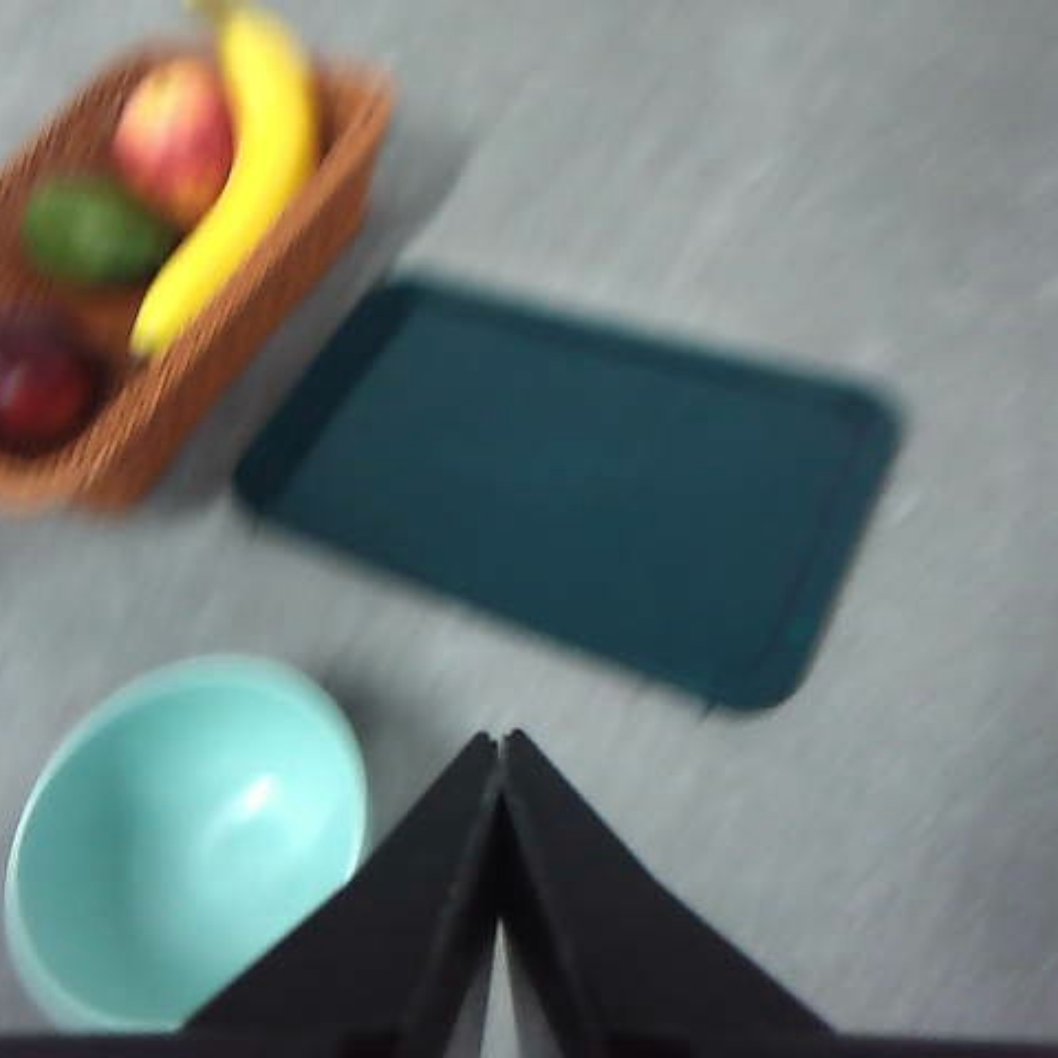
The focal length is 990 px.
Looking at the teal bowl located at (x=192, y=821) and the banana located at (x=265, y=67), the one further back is the banana.
